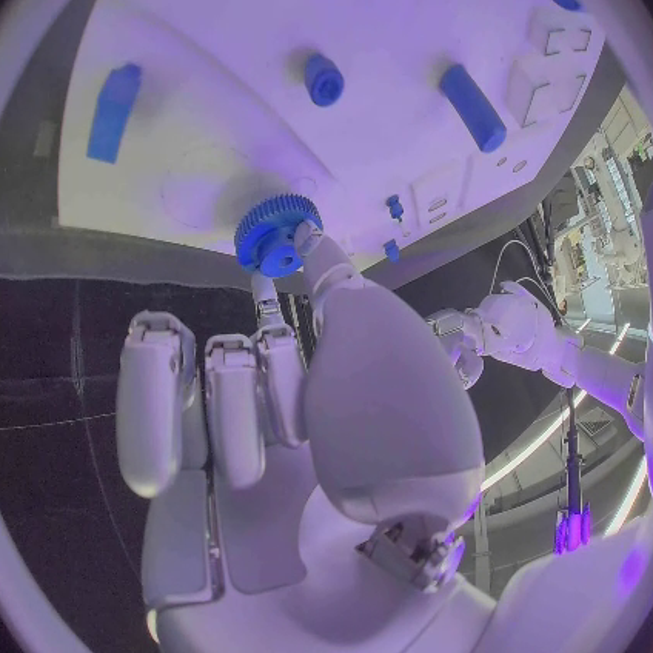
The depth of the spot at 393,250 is 28 centimeters.
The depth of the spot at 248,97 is 7 centimeters.
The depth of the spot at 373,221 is 22 centimeters.
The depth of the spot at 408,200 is 20 centimeters.
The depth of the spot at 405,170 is 15 centimeters.
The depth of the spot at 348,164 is 12 centimeters.
